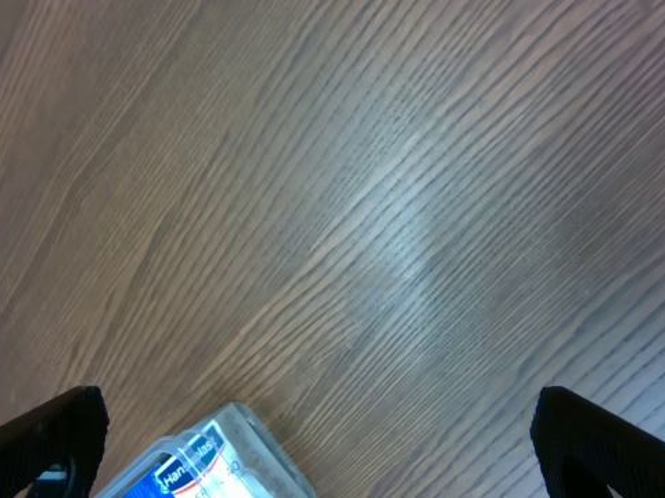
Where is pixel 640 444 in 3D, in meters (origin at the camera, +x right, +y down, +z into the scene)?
(0.045, 0.029, 0.068)

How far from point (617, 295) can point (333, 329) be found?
7.70 inches

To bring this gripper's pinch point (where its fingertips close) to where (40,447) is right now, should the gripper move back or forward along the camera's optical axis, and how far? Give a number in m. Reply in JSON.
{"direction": "back", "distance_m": 0.022}

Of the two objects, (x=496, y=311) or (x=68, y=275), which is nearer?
(x=496, y=311)

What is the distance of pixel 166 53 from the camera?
14.87 inches

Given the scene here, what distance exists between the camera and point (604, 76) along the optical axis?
0.287m

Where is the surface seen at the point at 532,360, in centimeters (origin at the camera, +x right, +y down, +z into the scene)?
(13.7, 7.7, 31.4)

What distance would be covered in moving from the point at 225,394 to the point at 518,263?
0.263m

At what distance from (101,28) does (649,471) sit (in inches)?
18.76

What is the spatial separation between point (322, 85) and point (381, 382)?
232mm

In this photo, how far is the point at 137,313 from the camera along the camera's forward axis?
412mm

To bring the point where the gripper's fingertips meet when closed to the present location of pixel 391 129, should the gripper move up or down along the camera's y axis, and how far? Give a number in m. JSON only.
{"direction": "up", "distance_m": 0.122}

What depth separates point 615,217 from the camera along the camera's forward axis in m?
0.292

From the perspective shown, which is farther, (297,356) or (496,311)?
(297,356)

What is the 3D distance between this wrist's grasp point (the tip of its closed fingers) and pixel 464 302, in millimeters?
250

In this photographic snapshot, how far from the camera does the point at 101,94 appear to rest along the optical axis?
1.318 feet

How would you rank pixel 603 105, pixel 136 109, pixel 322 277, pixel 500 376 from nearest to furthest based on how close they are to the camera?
1. pixel 603 105
2. pixel 500 376
3. pixel 322 277
4. pixel 136 109

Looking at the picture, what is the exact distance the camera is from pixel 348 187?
34.2cm

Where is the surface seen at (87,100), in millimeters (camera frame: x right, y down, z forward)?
(-229, -139, 407)

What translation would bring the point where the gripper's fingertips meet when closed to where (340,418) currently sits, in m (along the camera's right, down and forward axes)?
(0.010, 0.102, 0.266)

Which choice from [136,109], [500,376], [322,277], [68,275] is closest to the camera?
[500,376]

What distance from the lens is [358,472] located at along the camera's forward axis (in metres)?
0.360

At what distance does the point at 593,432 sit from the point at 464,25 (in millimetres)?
299

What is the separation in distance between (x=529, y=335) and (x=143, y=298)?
1.066ft

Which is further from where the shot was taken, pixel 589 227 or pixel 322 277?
pixel 322 277

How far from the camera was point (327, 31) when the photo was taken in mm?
336

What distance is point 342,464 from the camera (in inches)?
14.32
